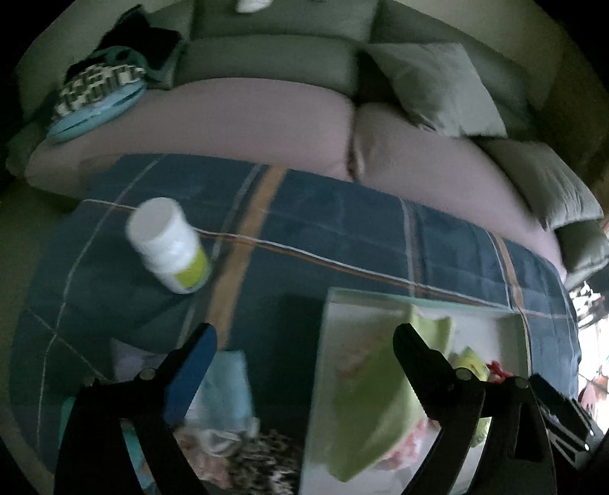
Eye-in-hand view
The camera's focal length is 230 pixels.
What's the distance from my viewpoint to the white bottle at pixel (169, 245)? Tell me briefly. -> Depth: 16.8 cm.
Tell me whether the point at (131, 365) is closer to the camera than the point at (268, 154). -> Yes.
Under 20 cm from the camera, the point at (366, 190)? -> No.
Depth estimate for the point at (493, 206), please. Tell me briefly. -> Close to 39.2 cm.
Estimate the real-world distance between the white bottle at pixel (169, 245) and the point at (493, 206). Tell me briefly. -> Best guess: 59.9 cm.
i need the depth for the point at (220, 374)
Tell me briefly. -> 17.9 cm, roughly.
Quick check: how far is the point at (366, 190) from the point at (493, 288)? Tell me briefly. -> approx 26.1 cm
